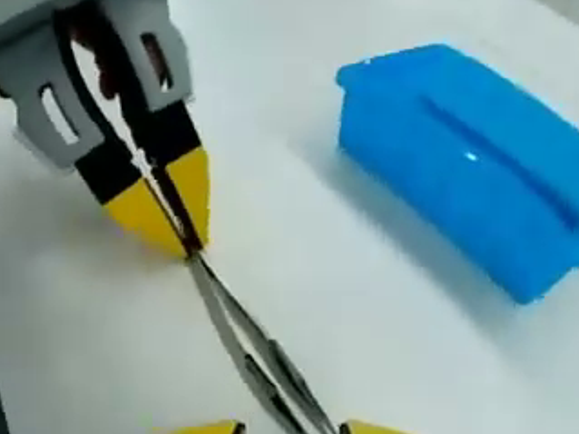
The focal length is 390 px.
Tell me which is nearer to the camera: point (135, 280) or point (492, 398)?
point (492, 398)

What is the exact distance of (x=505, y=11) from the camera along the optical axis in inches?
22.42

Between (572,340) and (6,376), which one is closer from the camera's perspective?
(6,376)

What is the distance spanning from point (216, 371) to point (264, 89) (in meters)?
0.22

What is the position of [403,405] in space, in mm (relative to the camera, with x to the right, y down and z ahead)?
(48, 79, 142)

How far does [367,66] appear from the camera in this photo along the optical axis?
0.731 feet

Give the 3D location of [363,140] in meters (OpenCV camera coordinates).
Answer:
(0.044, -0.045, 0.221)

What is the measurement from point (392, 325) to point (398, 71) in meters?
0.17

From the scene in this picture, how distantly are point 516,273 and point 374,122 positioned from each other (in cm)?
11.0

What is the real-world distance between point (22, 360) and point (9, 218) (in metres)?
0.10

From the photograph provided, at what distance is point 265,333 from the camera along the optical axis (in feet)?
0.52

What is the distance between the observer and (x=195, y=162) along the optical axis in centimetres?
16.9

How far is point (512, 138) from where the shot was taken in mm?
239

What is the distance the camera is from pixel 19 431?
0.12 m

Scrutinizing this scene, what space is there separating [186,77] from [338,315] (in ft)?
0.41

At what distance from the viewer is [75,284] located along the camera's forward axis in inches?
6.73

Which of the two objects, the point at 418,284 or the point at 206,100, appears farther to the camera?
the point at 206,100

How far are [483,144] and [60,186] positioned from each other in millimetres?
294

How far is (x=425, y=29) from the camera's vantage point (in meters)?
0.42

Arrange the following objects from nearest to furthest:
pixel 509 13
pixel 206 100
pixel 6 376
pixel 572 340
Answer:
pixel 6 376 < pixel 572 340 < pixel 206 100 < pixel 509 13

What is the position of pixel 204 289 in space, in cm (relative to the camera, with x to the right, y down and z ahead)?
(-4.0, 3.4, 17.5)

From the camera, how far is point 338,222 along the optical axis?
0.20m

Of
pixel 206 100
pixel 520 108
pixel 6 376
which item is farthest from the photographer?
pixel 206 100
